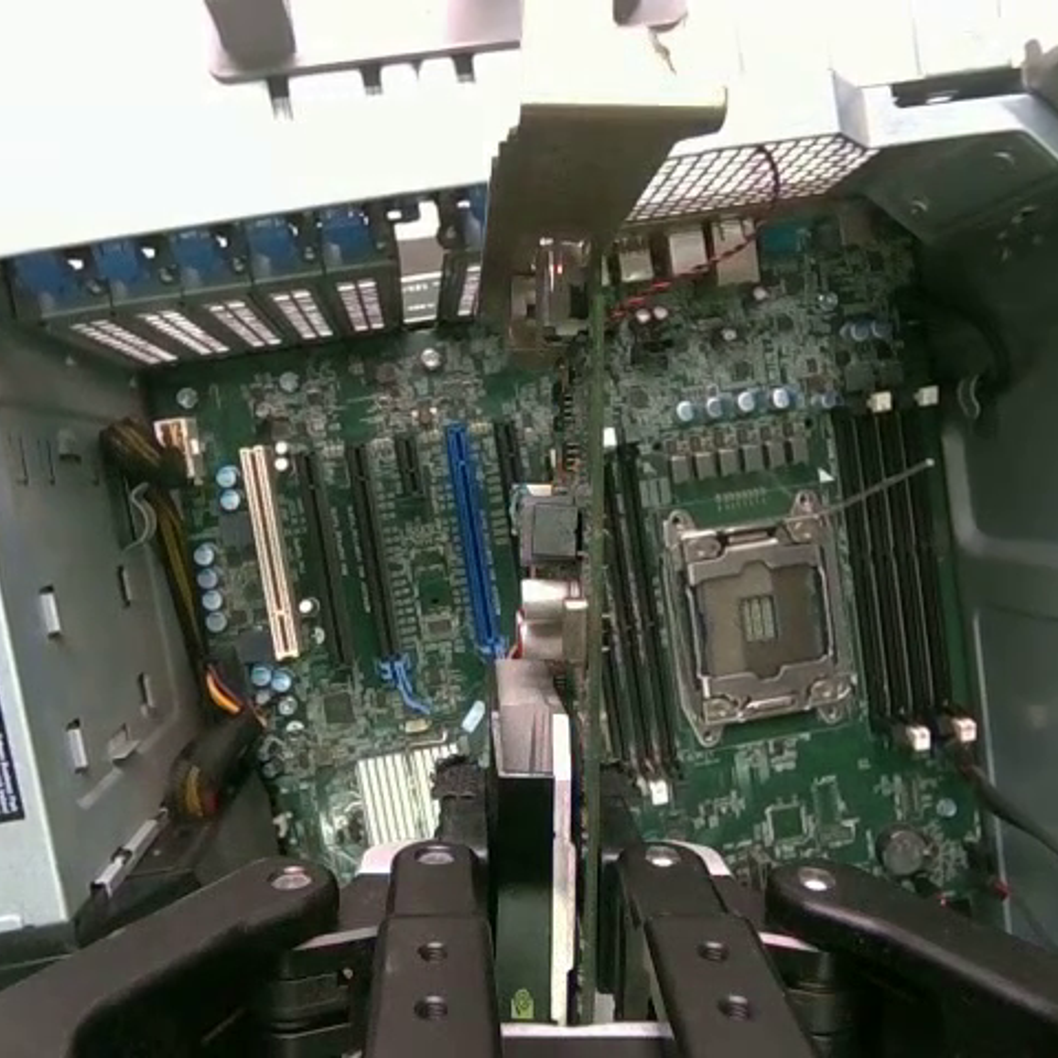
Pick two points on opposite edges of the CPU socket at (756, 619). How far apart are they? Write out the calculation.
True span ≈ 8.2 cm
Opposite edges: (743, 527), (770, 717)
Span in the image = √((770 - 743)² + (717 - 527)²) = 192 px
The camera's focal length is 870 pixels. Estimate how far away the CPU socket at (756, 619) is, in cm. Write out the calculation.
Distance = focal length · true span / span in the image = 870 · 8.2 / 192 = 37.2 cm
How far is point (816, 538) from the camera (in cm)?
36.9
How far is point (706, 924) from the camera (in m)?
0.09
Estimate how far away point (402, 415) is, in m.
0.36
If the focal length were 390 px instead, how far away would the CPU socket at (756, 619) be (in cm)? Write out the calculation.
Distance = focal length · true span / span in the image = 390 · 8.2 / 192 = 16.7 cm
